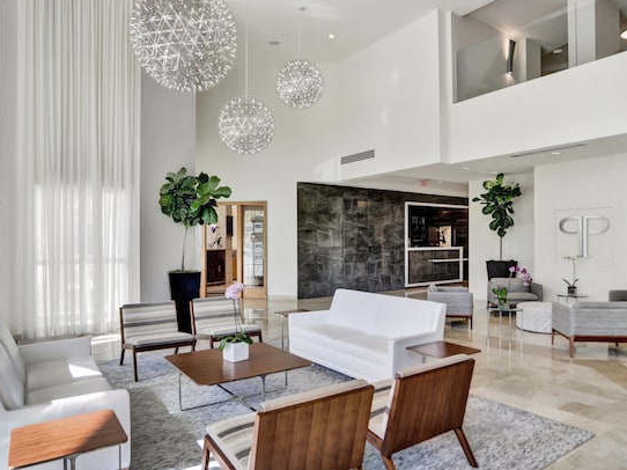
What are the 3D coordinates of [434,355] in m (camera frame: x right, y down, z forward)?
(1.05, 1.04, 3.71)

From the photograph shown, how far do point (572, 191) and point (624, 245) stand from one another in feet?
4.42

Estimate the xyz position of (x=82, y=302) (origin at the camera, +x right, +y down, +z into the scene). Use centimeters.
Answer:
(-357, 105, 689)

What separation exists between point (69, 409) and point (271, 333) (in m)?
4.63

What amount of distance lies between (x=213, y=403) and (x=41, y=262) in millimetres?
4183

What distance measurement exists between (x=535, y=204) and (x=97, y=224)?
8113 millimetres

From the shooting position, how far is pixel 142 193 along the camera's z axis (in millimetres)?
7544

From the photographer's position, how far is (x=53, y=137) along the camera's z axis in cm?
669

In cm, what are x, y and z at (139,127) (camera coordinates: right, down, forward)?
(-286, -176, 736)

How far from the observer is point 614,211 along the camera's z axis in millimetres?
7573

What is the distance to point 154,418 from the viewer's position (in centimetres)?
369

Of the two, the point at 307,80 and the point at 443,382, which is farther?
the point at 307,80

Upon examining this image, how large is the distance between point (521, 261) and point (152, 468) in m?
9.46

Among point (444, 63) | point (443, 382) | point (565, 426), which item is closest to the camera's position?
point (443, 382)

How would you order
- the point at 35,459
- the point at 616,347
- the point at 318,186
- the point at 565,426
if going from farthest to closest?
1. the point at 318,186
2. the point at 616,347
3. the point at 565,426
4. the point at 35,459

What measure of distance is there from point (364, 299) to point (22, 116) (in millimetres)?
5514

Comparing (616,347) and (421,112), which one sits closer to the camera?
(616,347)

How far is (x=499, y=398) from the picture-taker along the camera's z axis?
4.01 m

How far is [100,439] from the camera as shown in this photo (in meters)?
2.11

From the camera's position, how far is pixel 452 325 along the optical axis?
7.61m

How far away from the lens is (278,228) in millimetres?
11119

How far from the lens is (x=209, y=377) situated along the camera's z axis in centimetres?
349
